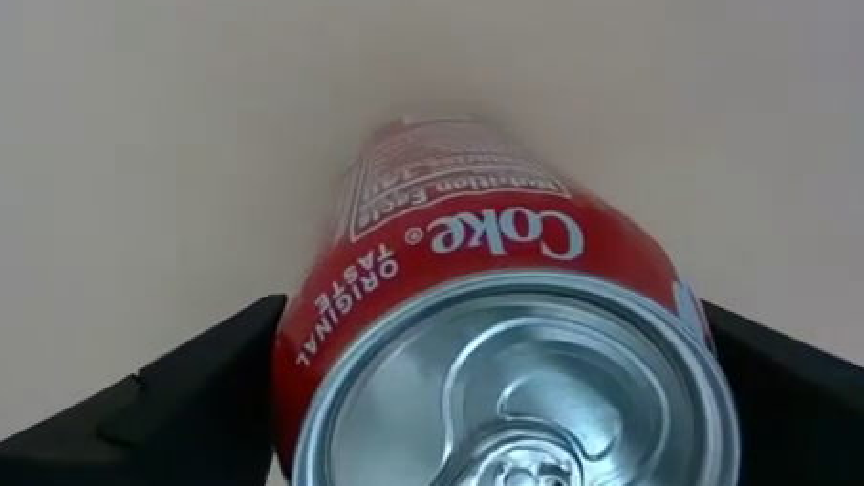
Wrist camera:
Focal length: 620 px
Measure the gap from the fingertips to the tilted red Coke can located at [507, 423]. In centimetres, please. About 3.6 centimetres
